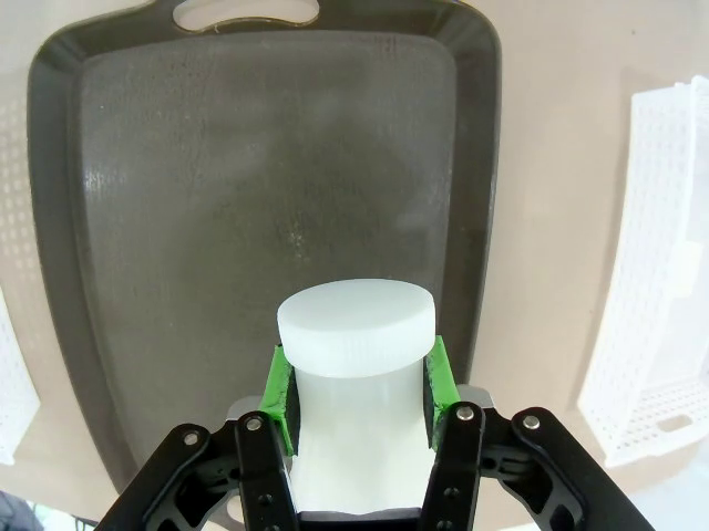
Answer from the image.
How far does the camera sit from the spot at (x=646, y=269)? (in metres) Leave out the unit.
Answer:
0.229
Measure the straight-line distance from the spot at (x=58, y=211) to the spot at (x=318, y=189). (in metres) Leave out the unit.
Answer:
0.171
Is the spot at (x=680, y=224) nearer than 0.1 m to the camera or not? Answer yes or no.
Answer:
No
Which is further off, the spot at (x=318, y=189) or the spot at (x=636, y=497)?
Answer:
spot at (x=636, y=497)
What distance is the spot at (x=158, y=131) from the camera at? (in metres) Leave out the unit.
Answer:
0.210
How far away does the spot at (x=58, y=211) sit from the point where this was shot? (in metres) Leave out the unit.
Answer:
0.206
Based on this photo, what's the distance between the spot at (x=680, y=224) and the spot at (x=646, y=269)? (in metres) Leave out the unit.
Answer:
0.047
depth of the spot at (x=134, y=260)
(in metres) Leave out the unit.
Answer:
0.235
